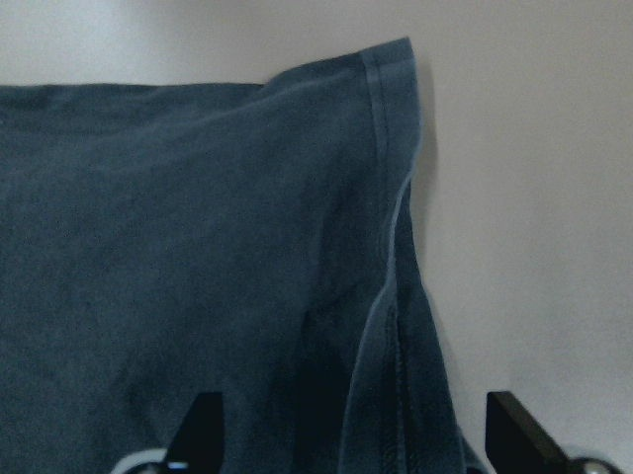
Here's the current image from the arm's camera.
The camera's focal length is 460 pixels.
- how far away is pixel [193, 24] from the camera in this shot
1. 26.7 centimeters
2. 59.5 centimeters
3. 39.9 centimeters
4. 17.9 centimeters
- 1. 26.7 centimeters
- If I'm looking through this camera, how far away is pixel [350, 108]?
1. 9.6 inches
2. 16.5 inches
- 1. 9.6 inches
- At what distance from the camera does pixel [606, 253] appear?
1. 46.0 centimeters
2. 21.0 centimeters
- 2. 21.0 centimeters
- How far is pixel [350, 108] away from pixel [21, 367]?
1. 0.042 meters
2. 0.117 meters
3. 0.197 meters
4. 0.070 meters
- 3. 0.197 meters
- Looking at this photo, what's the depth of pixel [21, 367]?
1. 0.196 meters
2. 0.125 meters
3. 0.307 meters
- 1. 0.196 meters
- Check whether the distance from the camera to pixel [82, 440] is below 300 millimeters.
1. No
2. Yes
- 2. Yes
